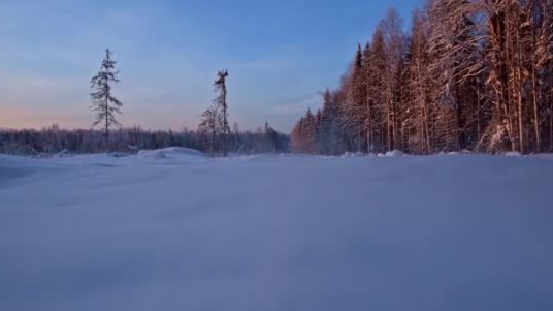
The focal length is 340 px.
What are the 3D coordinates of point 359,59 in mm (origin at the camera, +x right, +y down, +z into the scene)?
(7832, -9028, 32317)

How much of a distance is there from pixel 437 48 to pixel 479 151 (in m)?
3.86

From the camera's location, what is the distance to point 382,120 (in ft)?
81.8

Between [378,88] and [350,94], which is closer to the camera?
[378,88]

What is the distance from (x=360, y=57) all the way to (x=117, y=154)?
23.6 metres

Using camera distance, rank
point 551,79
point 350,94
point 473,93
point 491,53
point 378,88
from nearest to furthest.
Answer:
point 491,53 → point 551,79 → point 473,93 → point 378,88 → point 350,94

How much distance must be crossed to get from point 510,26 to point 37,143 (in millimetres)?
90113

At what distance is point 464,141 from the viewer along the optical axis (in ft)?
64.9

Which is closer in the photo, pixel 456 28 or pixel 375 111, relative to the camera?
pixel 456 28

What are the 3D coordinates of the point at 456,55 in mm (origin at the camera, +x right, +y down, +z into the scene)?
(5266, -2923, 10078)

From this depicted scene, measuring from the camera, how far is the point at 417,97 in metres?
18.3

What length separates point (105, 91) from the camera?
2490 cm

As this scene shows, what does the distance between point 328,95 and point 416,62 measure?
83.8 ft

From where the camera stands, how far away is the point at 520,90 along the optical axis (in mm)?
9185

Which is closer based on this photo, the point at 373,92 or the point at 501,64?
the point at 501,64

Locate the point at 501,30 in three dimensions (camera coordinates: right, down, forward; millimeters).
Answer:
(6193, -3425, 9501)

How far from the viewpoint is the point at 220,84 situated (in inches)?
1078

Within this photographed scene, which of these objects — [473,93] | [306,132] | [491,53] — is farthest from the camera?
[306,132]

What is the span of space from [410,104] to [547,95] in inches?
379

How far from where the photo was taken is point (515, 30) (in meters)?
9.00

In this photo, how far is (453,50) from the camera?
951 cm

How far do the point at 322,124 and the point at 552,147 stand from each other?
3161 centimetres

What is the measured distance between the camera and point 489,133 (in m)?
11.3
